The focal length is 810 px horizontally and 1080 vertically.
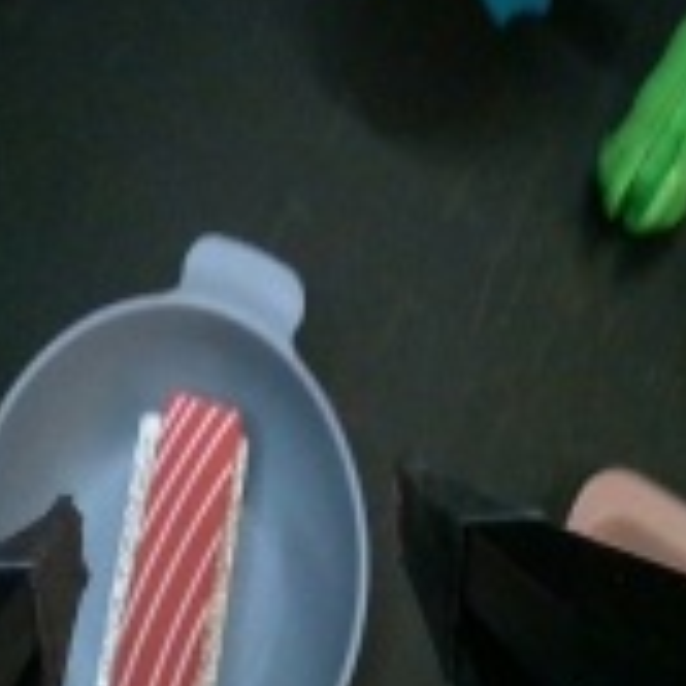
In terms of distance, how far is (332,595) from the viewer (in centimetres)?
25.1

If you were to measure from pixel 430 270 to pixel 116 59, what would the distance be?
142 millimetres

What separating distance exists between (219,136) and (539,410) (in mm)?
144

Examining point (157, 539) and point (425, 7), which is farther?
point (425, 7)

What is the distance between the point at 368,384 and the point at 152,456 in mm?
83

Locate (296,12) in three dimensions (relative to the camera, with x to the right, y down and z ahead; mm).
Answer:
(-20, -103, 342)

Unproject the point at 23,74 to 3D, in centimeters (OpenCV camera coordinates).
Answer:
(-13.0, -8.2, 31.8)

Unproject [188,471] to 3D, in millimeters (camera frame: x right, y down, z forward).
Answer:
(-50, 31, 255)

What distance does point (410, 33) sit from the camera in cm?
34.6

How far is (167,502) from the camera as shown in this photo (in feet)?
0.825

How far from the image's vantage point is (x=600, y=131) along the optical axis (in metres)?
0.344

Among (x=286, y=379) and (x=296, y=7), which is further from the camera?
(x=296, y=7)

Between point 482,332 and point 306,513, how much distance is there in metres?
0.089

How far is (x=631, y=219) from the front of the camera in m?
0.321

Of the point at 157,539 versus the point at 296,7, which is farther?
the point at 296,7

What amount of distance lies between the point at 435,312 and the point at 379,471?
5.2 centimetres

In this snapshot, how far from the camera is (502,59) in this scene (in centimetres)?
34.8

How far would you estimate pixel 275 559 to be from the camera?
0.896 ft

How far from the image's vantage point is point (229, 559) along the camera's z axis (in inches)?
10.15

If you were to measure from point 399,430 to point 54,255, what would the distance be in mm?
138

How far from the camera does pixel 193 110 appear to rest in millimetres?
323
